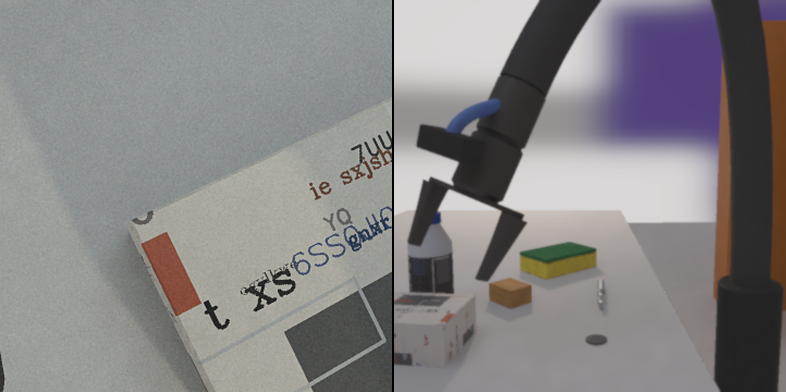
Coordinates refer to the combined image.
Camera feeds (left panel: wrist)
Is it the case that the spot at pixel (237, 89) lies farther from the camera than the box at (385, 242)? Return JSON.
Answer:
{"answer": true}
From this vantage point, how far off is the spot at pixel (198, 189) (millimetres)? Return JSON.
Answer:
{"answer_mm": 163}
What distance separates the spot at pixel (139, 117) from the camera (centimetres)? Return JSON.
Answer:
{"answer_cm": 20.9}
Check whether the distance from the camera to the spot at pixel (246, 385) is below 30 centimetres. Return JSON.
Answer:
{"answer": true}
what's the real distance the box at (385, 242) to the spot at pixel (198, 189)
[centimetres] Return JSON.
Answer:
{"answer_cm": 5.7}
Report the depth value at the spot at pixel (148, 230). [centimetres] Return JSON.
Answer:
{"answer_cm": 16.0}
